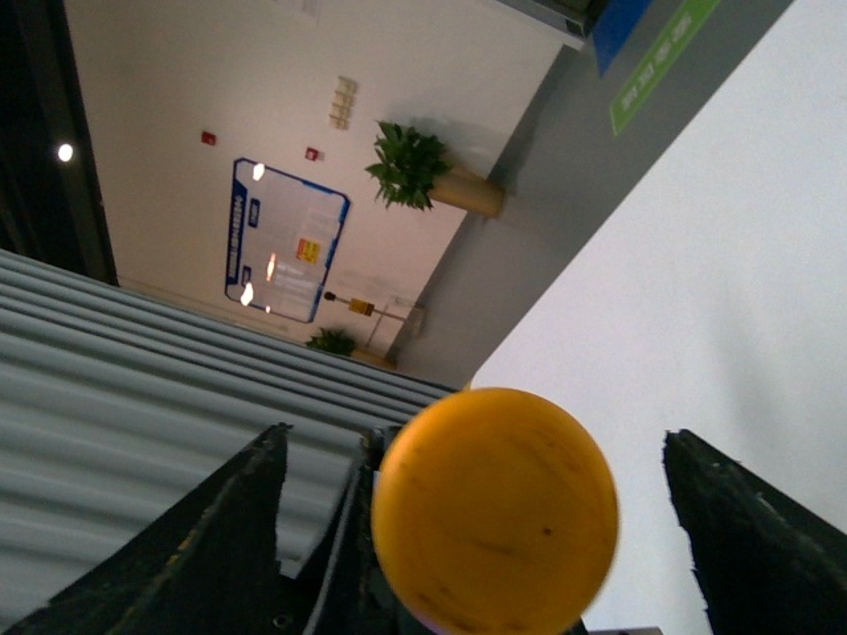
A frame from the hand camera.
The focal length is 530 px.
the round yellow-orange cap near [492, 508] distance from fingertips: 2.3 centimetres
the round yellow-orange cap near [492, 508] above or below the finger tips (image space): below
